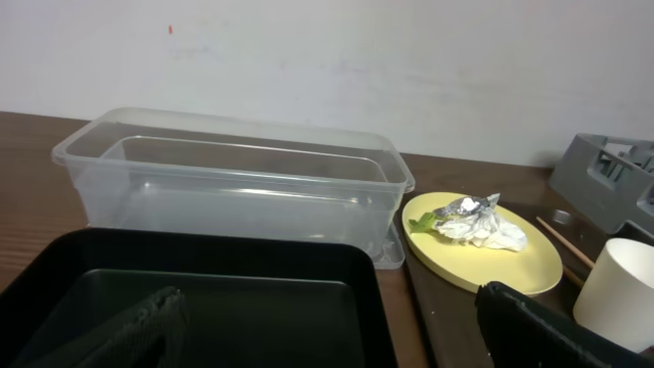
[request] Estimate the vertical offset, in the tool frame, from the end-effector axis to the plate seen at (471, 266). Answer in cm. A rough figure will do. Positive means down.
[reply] 18
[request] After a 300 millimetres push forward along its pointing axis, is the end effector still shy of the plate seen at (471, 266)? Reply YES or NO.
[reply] NO.
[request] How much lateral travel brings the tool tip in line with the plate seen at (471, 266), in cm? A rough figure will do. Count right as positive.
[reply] 16
